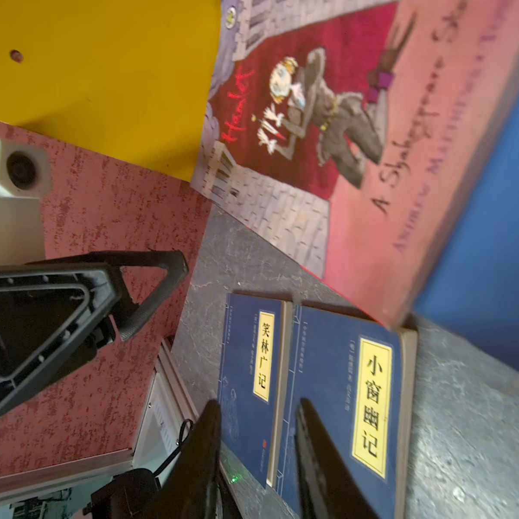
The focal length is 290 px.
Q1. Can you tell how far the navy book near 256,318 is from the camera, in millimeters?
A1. Approximately 373 mm.

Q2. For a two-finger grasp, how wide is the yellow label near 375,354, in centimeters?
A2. Looks like 2.8 cm.

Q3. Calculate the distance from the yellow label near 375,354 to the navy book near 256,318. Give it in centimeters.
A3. About 16.4 cm.

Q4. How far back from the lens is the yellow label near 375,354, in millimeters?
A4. That's 239 mm.

